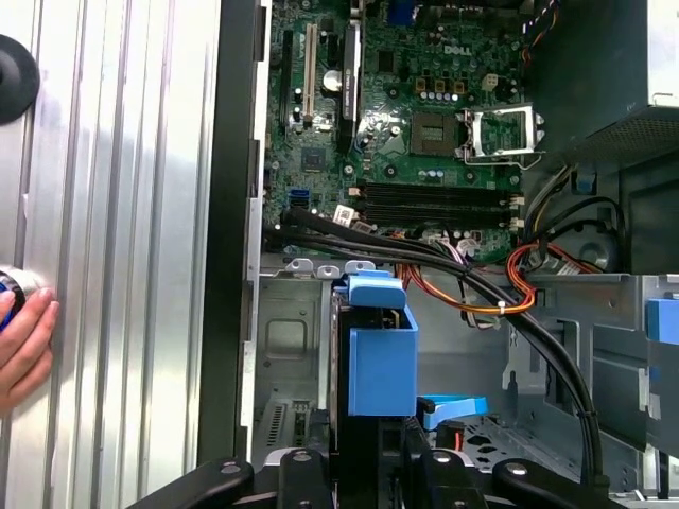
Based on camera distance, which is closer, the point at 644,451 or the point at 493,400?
the point at 644,451

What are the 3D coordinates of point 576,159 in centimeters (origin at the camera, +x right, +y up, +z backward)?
(20.6, 8.7, -36.2)

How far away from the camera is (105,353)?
37.4 cm

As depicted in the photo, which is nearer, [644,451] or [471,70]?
[644,451]

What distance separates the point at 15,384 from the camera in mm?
343

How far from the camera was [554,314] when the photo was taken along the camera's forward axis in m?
0.34

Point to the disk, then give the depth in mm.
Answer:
(380, 361), 123 mm

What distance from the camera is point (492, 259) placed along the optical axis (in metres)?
0.39

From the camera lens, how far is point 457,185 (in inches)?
15.28

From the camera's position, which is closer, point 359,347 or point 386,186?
point 359,347

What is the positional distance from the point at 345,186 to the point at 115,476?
332mm

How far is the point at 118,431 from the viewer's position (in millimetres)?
372

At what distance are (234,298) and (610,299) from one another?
0.24 metres

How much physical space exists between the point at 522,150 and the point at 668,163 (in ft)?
0.39

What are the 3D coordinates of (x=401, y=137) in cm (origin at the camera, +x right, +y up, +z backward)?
(5.7, 11.2, -38.7)

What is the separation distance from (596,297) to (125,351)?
0.38m

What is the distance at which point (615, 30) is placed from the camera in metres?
0.29

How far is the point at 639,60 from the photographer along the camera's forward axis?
0.26 meters
